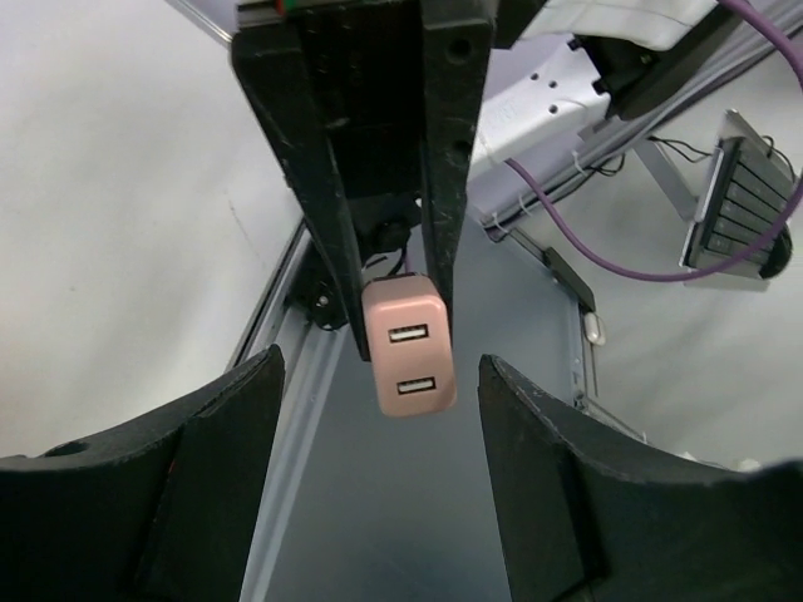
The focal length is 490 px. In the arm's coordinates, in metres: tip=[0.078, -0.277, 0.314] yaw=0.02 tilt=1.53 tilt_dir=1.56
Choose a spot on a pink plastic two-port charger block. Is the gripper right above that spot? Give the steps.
Pink plastic two-port charger block: pixel (408, 358)
Where the gripper would land: (372, 367)
Gap right in the image: about 0.010 m
Gap up in the image: about 0.004 m
Image right, in the arm's axes = (cos(yaw), sin(yaw)) = (cos(0.02), sin(0.02)) = (1.000, 0.020)
Image up, in the arm's axes = (-sin(yaw), cos(yaw)) = (-0.020, 1.000)
Move = gap right * image right + gap up * image up = 0.010 * (1.000, 0.020) + 0.004 * (-0.020, 1.000) = (0.010, 0.004) m
Target = tip + move = (0.078, -0.277) + (0.010, 0.004) = (0.088, -0.273) m
Distance to move = sqrt(0.010^2 + 0.004^2) = 0.011 m
Lined up (within 0.02 m)? 0.011 < 0.02, so yes
